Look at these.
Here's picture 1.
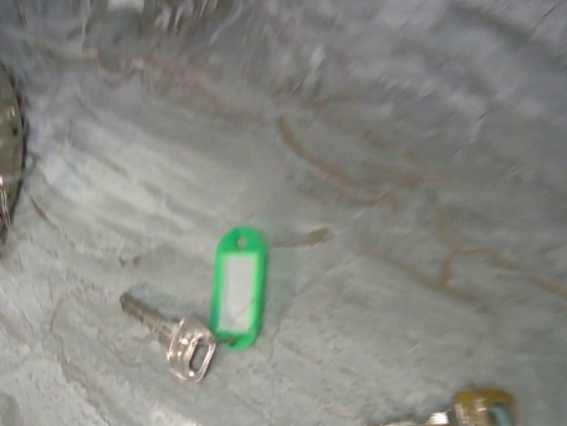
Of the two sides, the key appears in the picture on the left.
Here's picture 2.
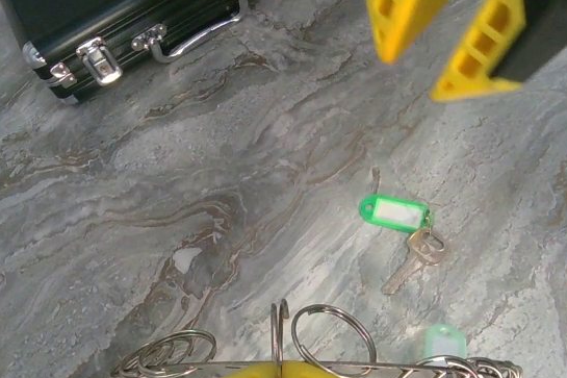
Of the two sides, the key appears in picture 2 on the right.
